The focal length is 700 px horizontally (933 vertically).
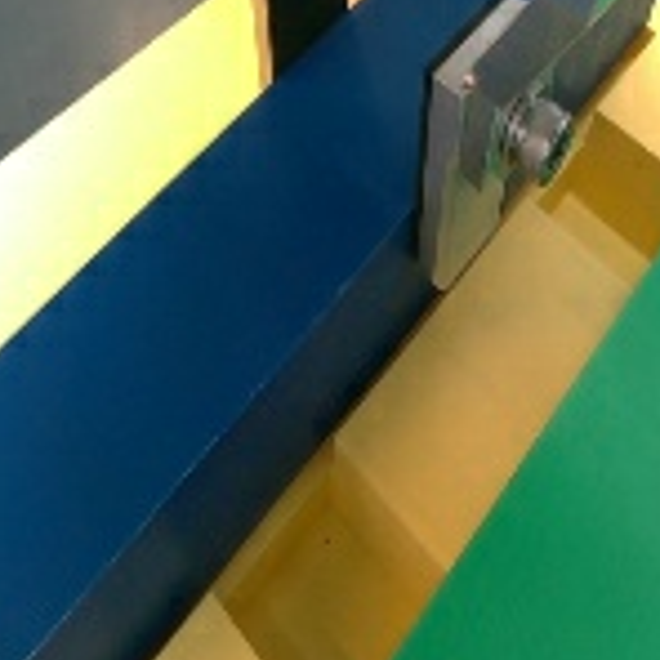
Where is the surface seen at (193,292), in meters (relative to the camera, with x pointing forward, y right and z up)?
(0.120, -0.023, 0.005)

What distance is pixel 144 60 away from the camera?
18.9 centimetres

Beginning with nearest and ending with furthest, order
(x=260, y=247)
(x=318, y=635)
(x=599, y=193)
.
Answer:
(x=260, y=247) → (x=318, y=635) → (x=599, y=193)

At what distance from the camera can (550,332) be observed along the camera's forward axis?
0.15 m

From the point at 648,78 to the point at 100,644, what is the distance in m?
0.17

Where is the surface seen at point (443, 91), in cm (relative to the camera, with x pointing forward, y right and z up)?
(10.5, 1.7, 2.7)

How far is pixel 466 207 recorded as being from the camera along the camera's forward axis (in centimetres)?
12.3

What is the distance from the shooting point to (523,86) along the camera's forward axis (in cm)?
10.8

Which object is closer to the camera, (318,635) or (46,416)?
(46,416)

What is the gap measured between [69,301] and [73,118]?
0.07 metres

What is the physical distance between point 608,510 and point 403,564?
0.05m

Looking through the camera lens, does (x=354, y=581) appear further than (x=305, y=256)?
Yes

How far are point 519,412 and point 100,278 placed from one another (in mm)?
87

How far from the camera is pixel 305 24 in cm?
14.3

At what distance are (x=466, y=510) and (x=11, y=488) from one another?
83 millimetres

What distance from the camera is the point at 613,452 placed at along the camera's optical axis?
0.376 ft

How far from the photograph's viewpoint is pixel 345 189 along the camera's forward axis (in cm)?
12.8

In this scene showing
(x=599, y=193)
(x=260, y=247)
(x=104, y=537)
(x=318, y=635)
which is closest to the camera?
(x=104, y=537)

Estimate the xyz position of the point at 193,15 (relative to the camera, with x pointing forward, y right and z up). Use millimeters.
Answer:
(197, -39, 67)

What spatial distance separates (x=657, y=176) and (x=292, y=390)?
0.385 ft

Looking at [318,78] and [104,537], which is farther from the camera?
[318,78]

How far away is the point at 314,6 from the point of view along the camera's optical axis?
0.14m

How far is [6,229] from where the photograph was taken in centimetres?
16.4
